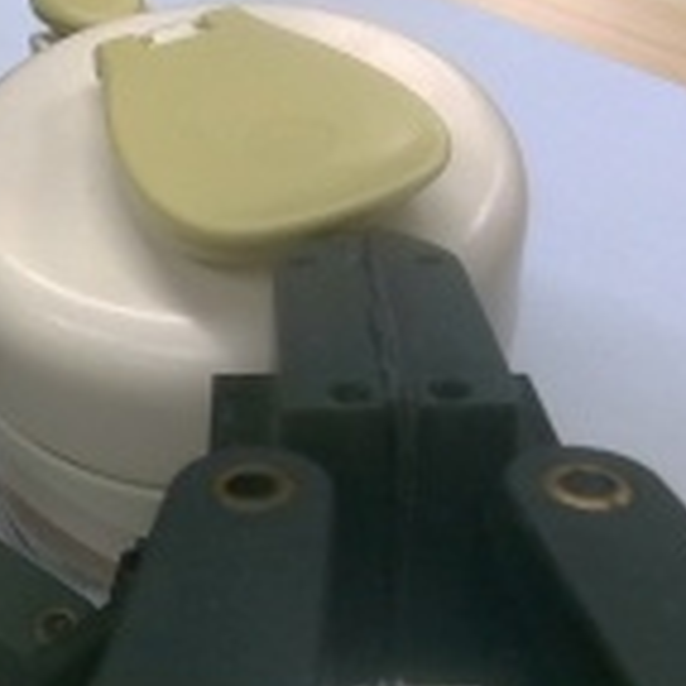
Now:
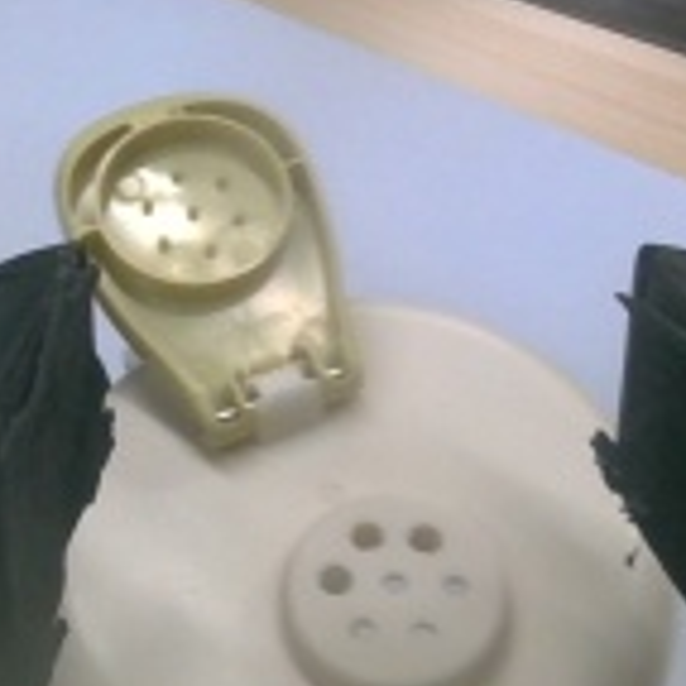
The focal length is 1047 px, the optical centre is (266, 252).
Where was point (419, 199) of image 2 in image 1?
hidden
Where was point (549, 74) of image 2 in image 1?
out of view
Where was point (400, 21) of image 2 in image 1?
out of view
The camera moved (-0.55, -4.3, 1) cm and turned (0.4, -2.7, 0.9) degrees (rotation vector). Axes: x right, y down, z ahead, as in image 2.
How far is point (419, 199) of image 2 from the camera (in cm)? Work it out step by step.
Match in image 1: hidden, so can't triangulate
Depth by eye ≈ 33.8 cm
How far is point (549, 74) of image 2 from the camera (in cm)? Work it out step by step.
Match in image 1: out of view, so can't triangulate
Depth by eye ≈ 42.5 cm
